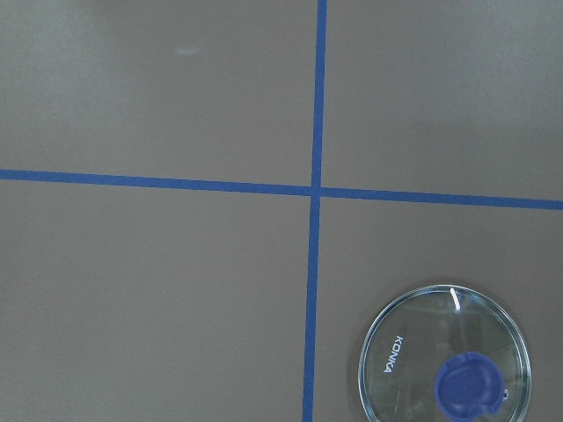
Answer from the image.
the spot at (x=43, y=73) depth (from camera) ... 424 mm.
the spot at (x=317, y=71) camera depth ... 438 mm.
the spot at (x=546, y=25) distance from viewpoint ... 455 mm.
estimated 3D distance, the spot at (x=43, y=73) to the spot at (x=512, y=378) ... 574 mm.
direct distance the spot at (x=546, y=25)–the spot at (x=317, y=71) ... 267 mm.
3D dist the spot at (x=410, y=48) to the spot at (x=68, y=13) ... 369 mm.
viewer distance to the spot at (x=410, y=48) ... 445 mm.
